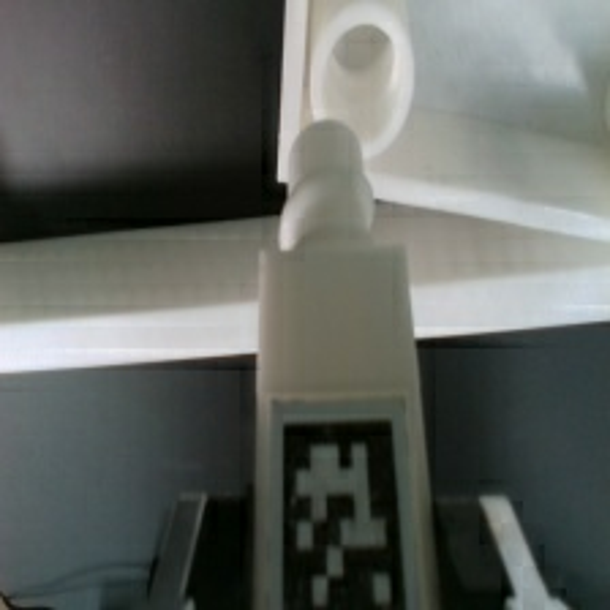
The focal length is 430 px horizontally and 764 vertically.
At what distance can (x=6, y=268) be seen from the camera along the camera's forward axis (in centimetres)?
19.4

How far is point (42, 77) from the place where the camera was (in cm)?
16.8

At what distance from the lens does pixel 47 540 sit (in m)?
0.338

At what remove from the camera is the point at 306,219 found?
0.285ft

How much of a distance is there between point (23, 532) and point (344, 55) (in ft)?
1.081

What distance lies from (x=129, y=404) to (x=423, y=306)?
6.99 inches

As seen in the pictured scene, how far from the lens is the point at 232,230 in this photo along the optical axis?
19.7cm

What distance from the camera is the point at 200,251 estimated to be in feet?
0.637

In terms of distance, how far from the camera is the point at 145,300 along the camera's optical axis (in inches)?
7.29

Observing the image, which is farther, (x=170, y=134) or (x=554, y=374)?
(x=554, y=374)

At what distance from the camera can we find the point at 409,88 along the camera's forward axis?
13.4 cm

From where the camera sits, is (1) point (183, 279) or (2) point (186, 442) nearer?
(1) point (183, 279)

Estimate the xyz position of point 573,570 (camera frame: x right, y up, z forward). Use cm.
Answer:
(22.4, -12.9, 36.5)

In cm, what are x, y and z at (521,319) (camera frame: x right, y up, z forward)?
(8.9, -0.5, 18.2)

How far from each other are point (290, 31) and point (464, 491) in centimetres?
24.6

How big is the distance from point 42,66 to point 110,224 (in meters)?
0.047

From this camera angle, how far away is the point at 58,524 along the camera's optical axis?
32.7cm

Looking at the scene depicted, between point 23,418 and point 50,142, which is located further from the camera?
point 23,418

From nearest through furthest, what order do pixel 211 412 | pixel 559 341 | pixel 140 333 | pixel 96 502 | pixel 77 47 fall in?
1. pixel 77 47
2. pixel 140 333
3. pixel 559 341
4. pixel 211 412
5. pixel 96 502

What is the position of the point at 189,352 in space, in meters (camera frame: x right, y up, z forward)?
(-0.053, -0.013, 0.188)

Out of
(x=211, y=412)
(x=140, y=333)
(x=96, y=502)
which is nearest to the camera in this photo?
(x=140, y=333)

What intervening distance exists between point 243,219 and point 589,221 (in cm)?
13.8

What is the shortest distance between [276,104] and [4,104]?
0.360 feet
